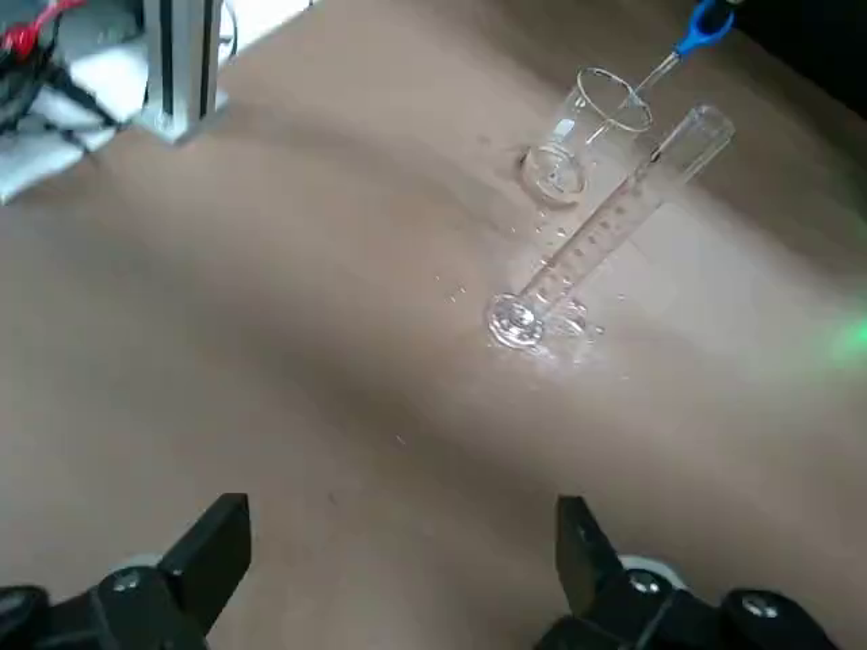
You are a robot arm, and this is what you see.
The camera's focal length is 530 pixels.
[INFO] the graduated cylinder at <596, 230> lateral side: right
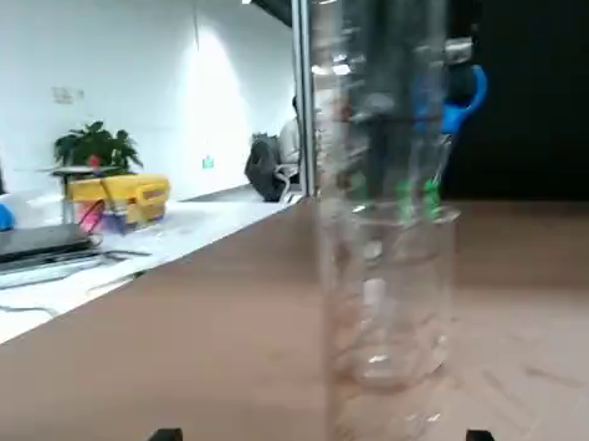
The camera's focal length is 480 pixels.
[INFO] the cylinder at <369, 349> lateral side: right
